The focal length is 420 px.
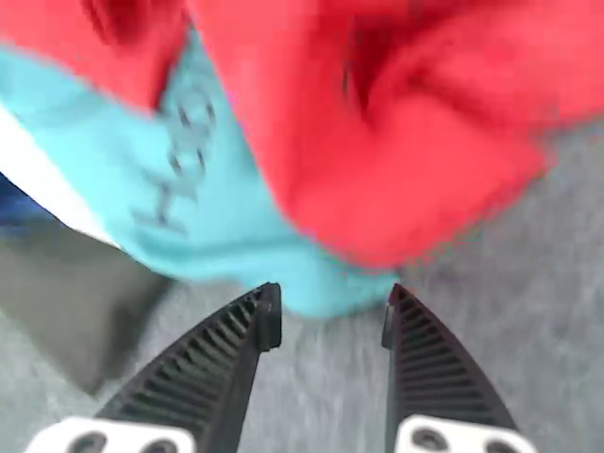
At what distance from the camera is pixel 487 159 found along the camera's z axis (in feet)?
0.499

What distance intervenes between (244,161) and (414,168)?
5.9cm

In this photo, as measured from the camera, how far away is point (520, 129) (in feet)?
0.551

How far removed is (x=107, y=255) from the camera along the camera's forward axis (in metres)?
0.185

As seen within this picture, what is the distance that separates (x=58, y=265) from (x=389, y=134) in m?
0.151

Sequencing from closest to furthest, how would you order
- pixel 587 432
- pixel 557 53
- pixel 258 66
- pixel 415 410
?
1. pixel 415 410
2. pixel 258 66
3. pixel 587 432
4. pixel 557 53

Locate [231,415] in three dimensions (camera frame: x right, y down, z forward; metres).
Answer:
(-0.016, 0.039, 0.088)

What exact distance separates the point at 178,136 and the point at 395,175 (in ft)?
0.245

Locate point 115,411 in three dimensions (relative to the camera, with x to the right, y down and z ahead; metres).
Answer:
(-0.036, 0.034, 0.078)

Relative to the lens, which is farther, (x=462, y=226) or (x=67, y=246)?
(x=67, y=246)

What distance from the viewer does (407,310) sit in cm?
11.7

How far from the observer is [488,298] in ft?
0.537

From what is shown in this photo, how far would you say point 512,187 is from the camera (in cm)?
15.6

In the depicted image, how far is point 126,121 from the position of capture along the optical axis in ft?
0.474

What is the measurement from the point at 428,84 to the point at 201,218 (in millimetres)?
99

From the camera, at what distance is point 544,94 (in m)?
0.172

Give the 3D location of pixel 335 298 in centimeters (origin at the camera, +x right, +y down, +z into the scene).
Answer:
(0.9, 2.7, 15.9)

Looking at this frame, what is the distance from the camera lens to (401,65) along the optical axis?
16.1 cm

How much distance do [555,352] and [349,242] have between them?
3.54 inches

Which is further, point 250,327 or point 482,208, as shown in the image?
point 482,208

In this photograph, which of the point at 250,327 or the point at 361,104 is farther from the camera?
the point at 361,104

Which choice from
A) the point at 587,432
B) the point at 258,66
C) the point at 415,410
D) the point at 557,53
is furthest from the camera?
the point at 557,53

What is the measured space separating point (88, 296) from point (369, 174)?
0.427ft
